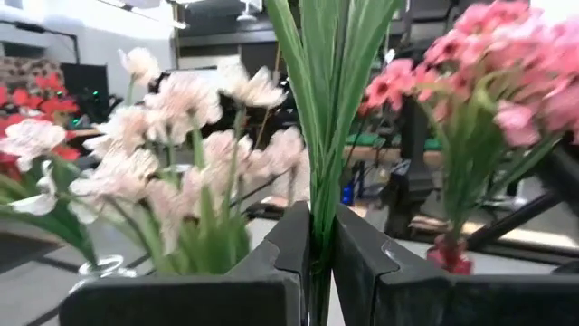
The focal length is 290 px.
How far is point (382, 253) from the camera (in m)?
0.067
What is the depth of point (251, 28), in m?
5.028
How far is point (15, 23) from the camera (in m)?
3.250
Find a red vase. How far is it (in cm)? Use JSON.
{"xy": [445, 253], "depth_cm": 34.5}
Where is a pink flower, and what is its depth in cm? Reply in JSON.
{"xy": [513, 118], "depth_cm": 18.9}
